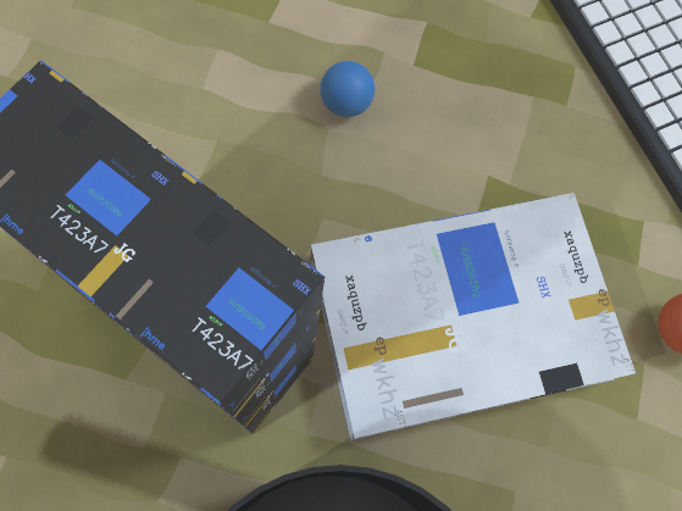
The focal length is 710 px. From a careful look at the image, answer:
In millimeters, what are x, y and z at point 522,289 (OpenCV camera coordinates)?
(119, 22, 469)

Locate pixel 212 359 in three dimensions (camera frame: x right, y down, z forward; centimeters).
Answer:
(-4.7, 3.8, 26.5)

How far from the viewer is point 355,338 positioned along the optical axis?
45.3 cm

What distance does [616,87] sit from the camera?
539 millimetres

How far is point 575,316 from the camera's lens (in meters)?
0.466

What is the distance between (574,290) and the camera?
471 mm

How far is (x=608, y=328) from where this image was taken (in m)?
0.465

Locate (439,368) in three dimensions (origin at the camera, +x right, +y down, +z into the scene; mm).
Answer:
(62, 71, 450)

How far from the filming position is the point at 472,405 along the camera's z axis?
0.445m

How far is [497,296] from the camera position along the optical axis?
46.6 centimetres

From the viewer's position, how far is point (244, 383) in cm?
27.8

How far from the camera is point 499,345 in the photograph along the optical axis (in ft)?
1.499
